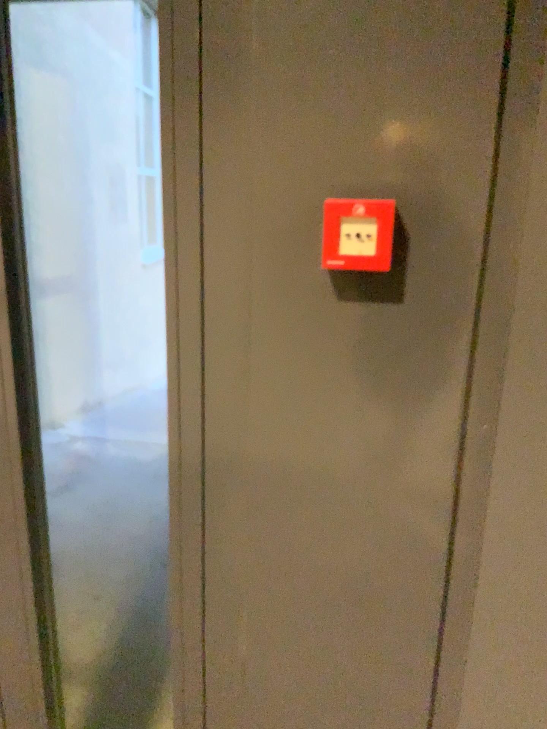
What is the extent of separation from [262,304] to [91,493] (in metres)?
2.59

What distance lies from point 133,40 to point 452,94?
109 inches

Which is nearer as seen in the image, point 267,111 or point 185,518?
point 267,111

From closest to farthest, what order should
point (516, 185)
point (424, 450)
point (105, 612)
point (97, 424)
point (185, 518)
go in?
point (516, 185)
point (424, 450)
point (185, 518)
point (105, 612)
point (97, 424)

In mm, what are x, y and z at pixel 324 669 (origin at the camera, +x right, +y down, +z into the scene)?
(86, 512, 1006)

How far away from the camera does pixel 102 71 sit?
3090mm

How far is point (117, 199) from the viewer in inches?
128

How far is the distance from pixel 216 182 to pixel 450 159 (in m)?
0.31

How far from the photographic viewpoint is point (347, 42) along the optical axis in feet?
2.50

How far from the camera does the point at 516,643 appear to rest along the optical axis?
95 centimetres

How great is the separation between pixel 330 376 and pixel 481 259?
257mm

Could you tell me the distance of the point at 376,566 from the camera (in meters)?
0.94

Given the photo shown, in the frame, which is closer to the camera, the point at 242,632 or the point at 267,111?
the point at 267,111

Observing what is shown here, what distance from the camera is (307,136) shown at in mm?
797

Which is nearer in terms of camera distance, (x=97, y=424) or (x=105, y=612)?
(x=105, y=612)

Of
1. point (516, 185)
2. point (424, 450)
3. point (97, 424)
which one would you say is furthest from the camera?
point (97, 424)

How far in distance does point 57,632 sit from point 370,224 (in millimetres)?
2014

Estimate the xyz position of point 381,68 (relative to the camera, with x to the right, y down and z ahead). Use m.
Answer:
(0.14, -0.36, 0.76)

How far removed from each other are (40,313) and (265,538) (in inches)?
115

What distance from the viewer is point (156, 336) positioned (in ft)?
11.1

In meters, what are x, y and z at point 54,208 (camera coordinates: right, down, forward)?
(-1.20, -0.81, 3.37)

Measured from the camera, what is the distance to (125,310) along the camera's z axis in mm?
3396

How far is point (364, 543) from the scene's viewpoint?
934 mm
